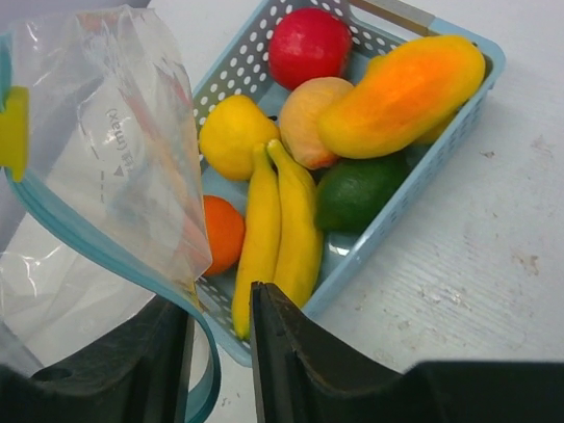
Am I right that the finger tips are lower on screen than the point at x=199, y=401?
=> No.
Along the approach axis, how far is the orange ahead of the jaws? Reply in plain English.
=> The orange: 18.7 cm.
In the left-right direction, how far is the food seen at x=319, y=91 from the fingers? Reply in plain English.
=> Probably 7.8 cm right.
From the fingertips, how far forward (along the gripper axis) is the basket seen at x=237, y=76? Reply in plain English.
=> About 31.5 cm along the axis.
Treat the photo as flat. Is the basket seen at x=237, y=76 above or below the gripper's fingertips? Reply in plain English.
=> The basket seen at x=237, y=76 appears above the gripper's fingertips in the photo.
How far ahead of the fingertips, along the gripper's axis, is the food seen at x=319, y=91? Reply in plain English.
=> 24.8 cm forward.
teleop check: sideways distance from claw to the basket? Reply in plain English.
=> Something like 1.1 cm right.
